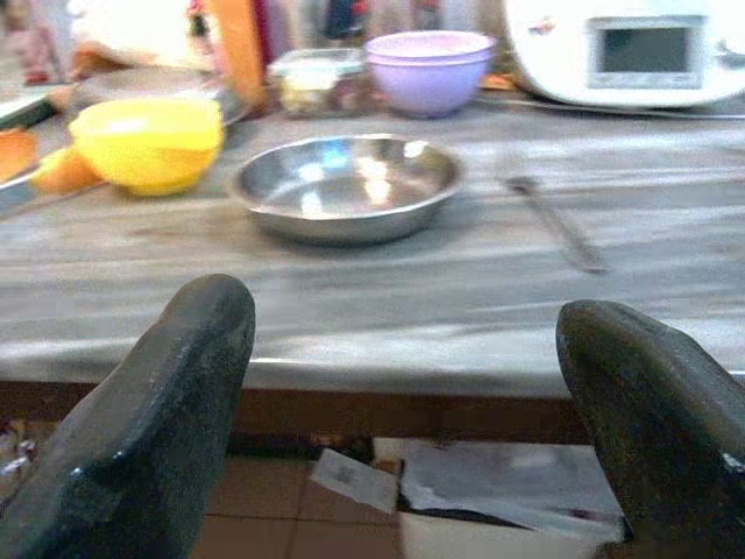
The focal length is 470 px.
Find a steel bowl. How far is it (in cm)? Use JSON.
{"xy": [343, 184], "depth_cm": 37.3}
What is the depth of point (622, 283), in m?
0.27
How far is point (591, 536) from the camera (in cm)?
63.9
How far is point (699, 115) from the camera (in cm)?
53.0
